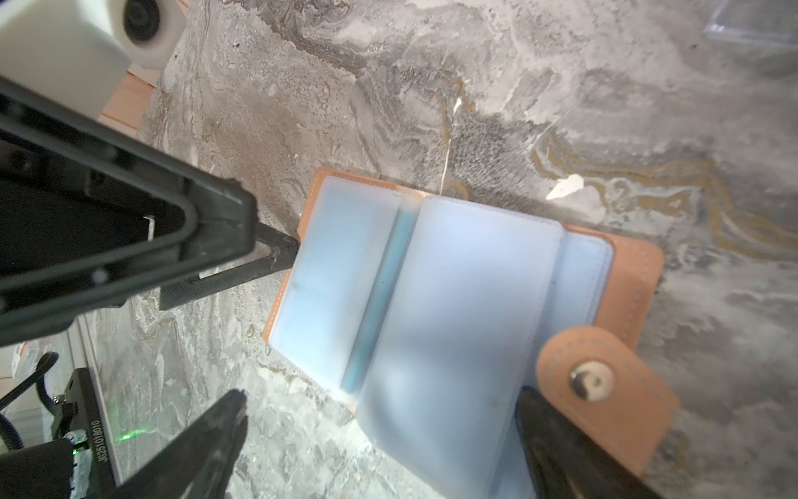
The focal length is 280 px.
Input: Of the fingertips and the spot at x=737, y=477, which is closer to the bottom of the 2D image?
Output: The spot at x=737, y=477.
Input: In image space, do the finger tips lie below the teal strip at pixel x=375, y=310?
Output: Yes.
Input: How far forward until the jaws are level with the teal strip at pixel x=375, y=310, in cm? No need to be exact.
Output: 4 cm.
